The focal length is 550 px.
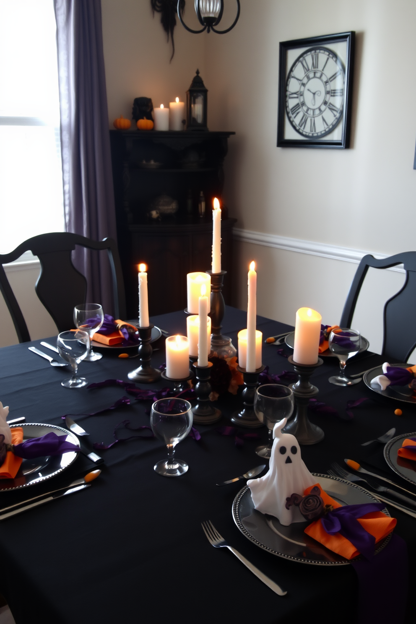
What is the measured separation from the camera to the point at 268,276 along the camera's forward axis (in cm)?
350

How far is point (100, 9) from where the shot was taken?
299 cm

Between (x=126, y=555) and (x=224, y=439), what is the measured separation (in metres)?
0.40

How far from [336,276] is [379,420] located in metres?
1.84

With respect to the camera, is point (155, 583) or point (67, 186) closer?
point (155, 583)

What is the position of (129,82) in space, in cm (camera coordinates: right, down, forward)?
(-48, -141, 336)

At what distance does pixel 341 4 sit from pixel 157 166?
1351 mm

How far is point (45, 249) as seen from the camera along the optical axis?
212cm

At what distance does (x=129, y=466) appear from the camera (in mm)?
1133

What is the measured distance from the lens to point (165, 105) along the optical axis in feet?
11.7

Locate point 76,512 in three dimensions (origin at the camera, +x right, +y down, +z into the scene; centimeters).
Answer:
(-24, 36, 99)

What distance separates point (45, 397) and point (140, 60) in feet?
8.60

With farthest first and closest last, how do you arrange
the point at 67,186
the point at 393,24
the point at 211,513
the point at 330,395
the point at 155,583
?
the point at 67,186, the point at 393,24, the point at 330,395, the point at 211,513, the point at 155,583

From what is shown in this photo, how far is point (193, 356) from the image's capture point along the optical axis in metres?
1.33

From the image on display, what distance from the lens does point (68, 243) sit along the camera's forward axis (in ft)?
7.16

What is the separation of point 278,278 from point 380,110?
1.15 meters

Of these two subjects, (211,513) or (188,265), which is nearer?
(211,513)

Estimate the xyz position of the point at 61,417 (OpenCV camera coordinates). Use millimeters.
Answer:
(-357, 256, 1332)

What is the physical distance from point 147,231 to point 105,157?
1.61 feet

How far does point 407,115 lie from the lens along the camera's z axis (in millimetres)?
2584

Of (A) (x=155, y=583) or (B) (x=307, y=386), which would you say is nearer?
(A) (x=155, y=583)

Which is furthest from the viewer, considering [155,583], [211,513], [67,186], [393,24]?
[67,186]

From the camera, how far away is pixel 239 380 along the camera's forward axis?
1.42 meters
